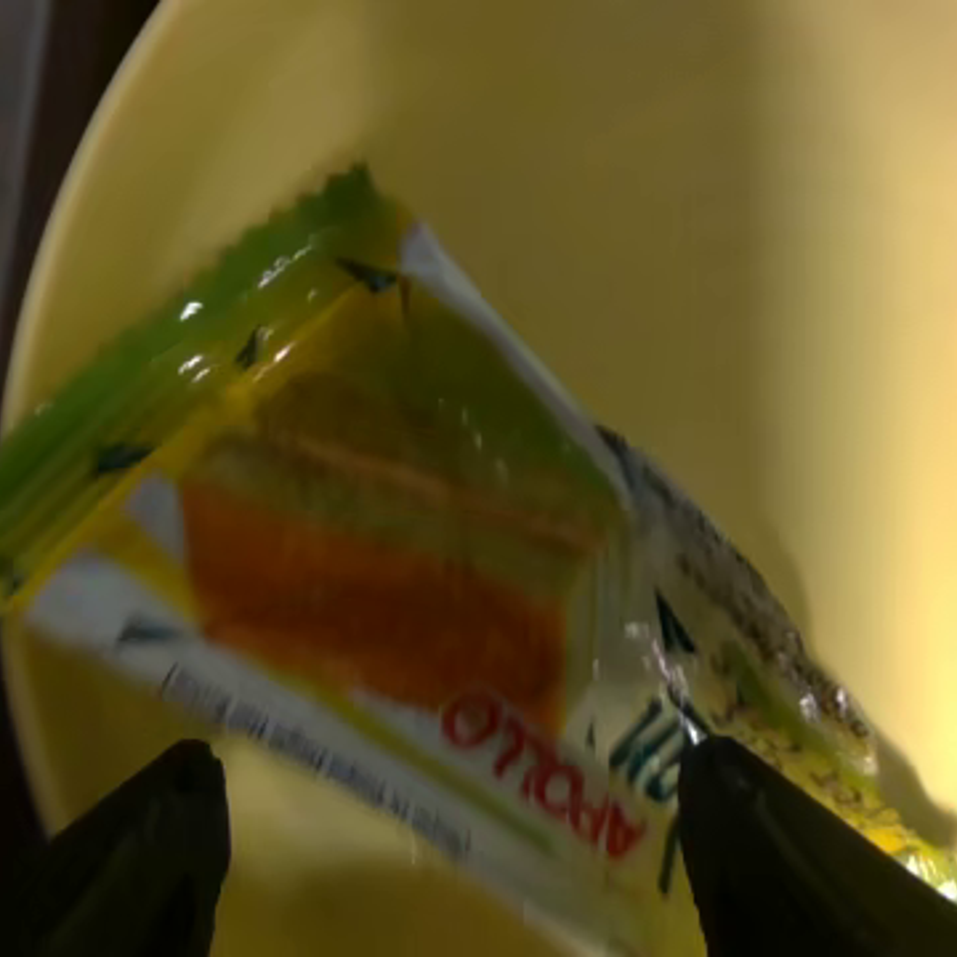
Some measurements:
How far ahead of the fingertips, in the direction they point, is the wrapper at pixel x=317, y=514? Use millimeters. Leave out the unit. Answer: 6
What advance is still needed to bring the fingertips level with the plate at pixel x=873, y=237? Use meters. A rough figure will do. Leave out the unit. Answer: 0.05
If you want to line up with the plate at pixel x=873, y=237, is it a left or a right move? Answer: right
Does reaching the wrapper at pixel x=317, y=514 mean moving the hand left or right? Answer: left
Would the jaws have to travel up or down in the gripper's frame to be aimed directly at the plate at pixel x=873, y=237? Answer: up
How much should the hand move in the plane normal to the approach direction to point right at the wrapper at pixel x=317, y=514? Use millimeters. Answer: left by 12, then up by 31
